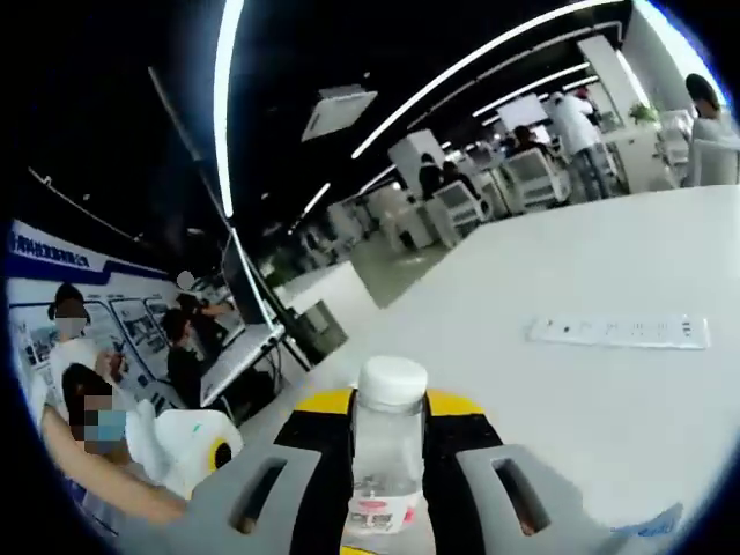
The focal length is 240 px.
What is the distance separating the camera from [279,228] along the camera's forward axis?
4537 millimetres

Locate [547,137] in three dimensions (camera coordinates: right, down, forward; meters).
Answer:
(2.037, -1.827, 2.173)

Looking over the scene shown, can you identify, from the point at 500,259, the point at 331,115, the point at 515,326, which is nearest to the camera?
the point at 515,326

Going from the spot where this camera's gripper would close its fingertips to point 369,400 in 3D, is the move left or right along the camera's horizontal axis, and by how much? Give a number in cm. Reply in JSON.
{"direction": "left", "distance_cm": 1.9}

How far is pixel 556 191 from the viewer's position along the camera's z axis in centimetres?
183.3

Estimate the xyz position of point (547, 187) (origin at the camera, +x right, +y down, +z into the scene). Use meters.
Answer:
(1.590, -0.927, 1.894)

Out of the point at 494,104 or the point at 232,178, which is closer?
the point at 232,178

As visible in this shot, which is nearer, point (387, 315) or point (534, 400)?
point (534, 400)

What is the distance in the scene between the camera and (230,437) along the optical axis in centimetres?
11.8

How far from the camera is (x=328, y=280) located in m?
2.010

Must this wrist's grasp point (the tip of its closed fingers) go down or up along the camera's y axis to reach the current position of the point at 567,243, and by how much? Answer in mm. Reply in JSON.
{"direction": "up", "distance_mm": 150}

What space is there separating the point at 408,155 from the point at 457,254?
4.540 m

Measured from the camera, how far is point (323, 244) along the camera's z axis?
16.114ft

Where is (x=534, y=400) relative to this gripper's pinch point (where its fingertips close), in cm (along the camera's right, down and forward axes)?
(16.3, 8.3, 9.6)

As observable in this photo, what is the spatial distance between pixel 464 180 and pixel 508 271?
2501 mm

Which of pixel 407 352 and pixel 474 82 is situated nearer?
pixel 407 352

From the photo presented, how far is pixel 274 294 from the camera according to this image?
0.639 metres

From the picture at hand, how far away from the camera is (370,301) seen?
2224 millimetres

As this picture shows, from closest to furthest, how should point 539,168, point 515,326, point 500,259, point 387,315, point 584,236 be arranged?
point 515,326 < point 584,236 < point 500,259 < point 387,315 < point 539,168

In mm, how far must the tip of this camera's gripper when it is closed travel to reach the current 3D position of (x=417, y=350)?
338

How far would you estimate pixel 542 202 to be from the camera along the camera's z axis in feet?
6.643

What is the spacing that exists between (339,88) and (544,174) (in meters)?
2.514

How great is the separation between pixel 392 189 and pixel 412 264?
6.059ft

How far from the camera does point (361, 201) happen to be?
202.03 inches

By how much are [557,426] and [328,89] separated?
129.75 inches

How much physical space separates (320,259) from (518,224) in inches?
177.46

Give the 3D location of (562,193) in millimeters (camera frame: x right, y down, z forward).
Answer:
(1776, -889, 1871)
